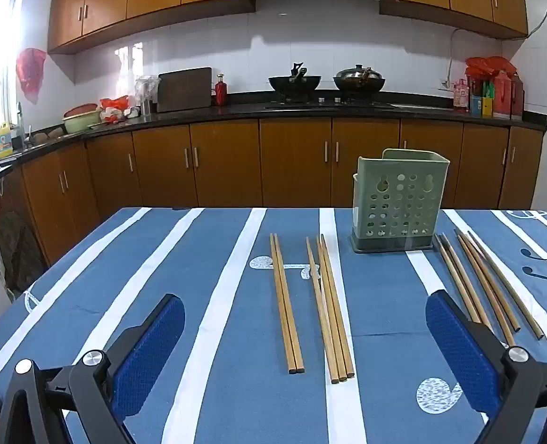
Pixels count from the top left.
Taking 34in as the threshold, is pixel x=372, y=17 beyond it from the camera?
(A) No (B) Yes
B
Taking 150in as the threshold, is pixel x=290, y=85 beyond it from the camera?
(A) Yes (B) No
B
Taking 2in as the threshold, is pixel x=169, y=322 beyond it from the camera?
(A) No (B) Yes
B
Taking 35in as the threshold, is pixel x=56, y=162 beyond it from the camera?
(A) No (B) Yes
B
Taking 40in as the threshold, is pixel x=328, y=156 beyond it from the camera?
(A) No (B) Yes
B
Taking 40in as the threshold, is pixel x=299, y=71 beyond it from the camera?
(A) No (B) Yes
B
